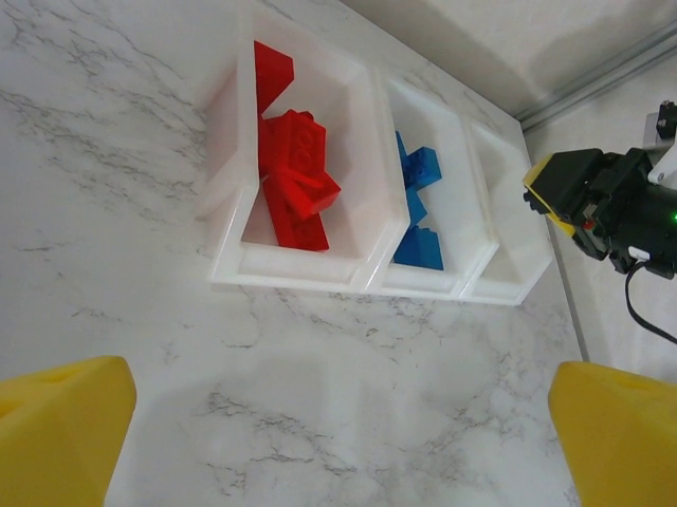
Estimate how far from the lens the spot at pixel x=242, y=104 is. Answer: The depth is 9.5 in.
Estimate how far from the lens the spot at pixel x=398, y=319 is. Answer: The depth is 14.8 in.
Estimate how far from the lens the spot at pixel x=384, y=165 is. Answer: The depth is 12.0 in.
Estimate how far from the lens the spot at pixel x=58, y=335 is. Answer: The depth is 8.4 in.
Estimate how far from the lens the spot at pixel x=518, y=413 is. Answer: The depth is 17.7 in.
Estimate how far from the lens the spot at pixel x=354, y=170 is. Answer: The depth is 12.8 in.
Tell me the distance between the camera and the spot at pixel x=447, y=171. Answer: Close to 16.0 in.
